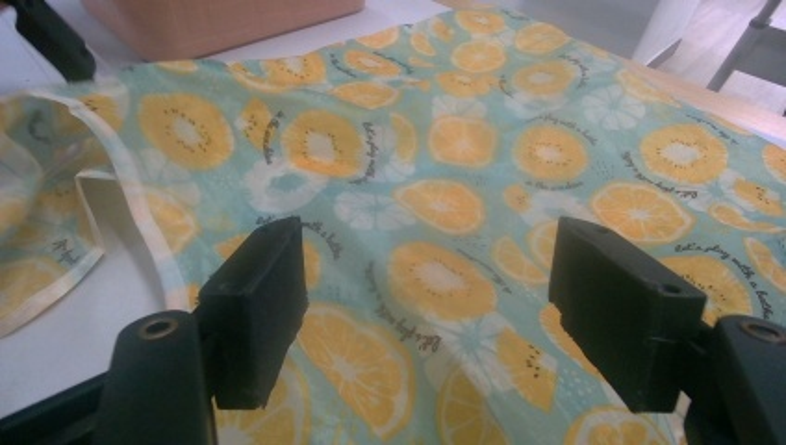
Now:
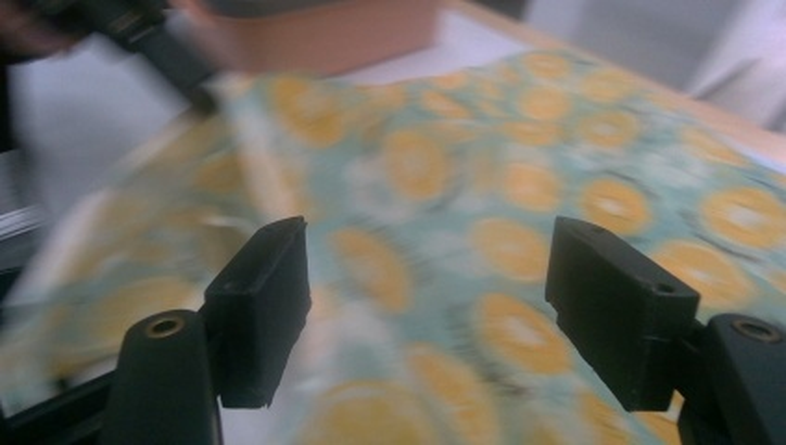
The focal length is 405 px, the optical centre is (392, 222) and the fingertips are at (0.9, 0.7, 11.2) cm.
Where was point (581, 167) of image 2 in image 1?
[518, 116]
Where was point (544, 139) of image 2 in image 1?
[479, 89]
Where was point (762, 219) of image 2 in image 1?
[701, 155]
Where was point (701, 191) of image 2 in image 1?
[639, 132]
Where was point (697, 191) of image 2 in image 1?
[635, 132]
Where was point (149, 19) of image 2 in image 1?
out of view
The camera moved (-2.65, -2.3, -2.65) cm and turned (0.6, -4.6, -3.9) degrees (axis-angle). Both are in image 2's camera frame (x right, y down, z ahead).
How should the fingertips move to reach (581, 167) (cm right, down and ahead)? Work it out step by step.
In image 1: (518, 116)
Lens distortion: small
Without the rotation = (518, 116) rotated by (-0.6, 4.6, 3.9) degrees = (561, 128)
Parallax in y = 128 - 167 = -39 px
Pixels from centre = 128 - 222 = -94 px
Depth = (focal length * move down - pixels from centre * move ahead) / parallax = (405 * (-2.3) - (-94) * (-2.65)) / (-39) = (-931.5 - 249.1) / (-39) = -1180.6 / (-39) = 30.3 cm
Right of the camera = (x - centre x) * depth / focal length = (581 - 392) * 30.3 / 405 = 14.1 cm
Down from the camera = (y - centre y) * depth / focal length = (167 - 222) * 30.3 / 405 = -4.1 cm
Offset = (right, down, depth) - fingertips = (14.1, -4.1, 30.3) - (0.9, 0.7, 11.2) = (13.2, -4.8, 19.1) cm
Would the fingertips close on that exact spot? no
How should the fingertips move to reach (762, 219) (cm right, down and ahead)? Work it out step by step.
In image 1: (701, 155)
Lens distortion: small
Without the rotation = (701, 155) rotated by (-0.6, 4.6, 3.9) degrees = (759, 179)
Parallax in y = 179 - 219 = -40 px
Pixels from centre = 179 - 222 = -43 px
Depth = (focal length * move down - pixels from centre * move ahead) / parallax = (405 * (-2.3) - (-43) * (-2.65)) / (-40) = (-931.5 - 113.95) / (-40) = -1045.45 / (-40) = 26.1 cm
Right of the camera ~ 24.2 cm
Down from the camera ~ -0.1 cm
Offset = (right, down, depth) - fingertips = (24.2, -0.1, 26.1) - (0.9, 0.7, 11.2) = (23.3, -0.8, 14.9) cm
Would the fingertips close on that exact spot? no
